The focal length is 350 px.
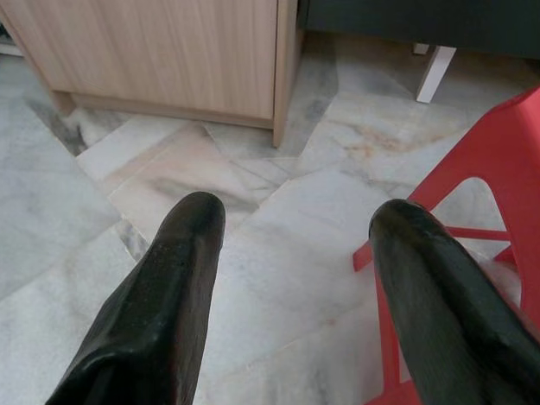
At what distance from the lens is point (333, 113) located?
919mm

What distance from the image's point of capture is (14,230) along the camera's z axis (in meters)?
0.71

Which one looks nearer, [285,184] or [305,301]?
[305,301]

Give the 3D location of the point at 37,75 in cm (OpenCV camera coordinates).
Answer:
(-52.5, -28.7, 79.6)

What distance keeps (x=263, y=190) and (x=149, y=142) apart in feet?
1.01

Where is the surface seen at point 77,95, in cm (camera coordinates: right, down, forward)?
(-46.8, -26.0, 85.5)

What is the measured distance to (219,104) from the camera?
2.525 feet

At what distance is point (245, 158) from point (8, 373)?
58.6 centimetres

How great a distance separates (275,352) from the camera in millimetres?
587

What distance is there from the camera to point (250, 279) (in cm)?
65.9

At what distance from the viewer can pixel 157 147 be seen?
84.0 centimetres

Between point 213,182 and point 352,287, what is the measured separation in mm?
371

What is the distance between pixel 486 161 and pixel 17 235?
0.81 metres

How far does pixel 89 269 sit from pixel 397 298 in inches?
27.63

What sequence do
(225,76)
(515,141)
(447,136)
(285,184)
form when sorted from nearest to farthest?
1. (515,141)
2. (225,76)
3. (285,184)
4. (447,136)

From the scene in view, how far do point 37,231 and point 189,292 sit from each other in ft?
2.61

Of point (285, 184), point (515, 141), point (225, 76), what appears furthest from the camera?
point (285, 184)

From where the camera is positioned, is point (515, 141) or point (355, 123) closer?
point (515, 141)

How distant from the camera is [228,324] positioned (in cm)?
61.0

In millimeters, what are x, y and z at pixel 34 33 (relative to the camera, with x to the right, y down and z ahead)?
(-465, -335, 699)

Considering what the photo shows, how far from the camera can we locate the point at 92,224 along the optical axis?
2.377ft

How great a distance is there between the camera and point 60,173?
0.80 meters

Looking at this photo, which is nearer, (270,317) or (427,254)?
(427,254)
